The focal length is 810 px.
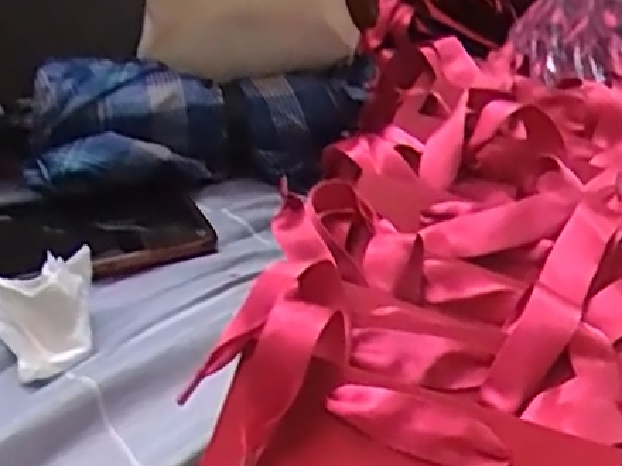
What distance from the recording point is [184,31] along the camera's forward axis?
0.60 meters

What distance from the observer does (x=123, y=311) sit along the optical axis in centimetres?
42.3

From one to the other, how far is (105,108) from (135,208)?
69 mm

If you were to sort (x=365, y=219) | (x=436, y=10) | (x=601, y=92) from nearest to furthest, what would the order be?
(x=365, y=219) < (x=601, y=92) < (x=436, y=10)

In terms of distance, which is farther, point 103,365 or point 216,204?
point 216,204

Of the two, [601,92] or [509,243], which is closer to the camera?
[509,243]

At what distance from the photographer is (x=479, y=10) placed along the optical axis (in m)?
0.76

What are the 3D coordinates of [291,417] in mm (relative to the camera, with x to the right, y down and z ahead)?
(-7, 67, 293)

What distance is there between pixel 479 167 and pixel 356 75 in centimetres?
14.7

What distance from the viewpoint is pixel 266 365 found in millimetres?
297

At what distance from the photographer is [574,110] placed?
468mm

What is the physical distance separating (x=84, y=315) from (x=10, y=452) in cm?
8.0

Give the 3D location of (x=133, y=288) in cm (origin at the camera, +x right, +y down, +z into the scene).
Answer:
(-9.8, 3.1, 44.3)

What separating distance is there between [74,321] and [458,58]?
26.6 centimetres

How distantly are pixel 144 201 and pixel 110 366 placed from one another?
0.17 meters

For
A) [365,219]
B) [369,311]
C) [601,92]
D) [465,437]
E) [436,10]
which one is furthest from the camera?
[436,10]

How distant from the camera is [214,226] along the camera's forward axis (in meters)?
0.48

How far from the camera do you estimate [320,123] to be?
1.827 feet

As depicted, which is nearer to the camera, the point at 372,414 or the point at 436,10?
the point at 372,414

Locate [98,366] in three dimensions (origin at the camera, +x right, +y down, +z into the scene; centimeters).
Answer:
(-10.0, 6.3, 37.5)

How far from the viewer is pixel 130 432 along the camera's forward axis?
1.187 ft

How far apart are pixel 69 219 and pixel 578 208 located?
0.31m

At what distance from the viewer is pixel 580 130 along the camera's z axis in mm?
459
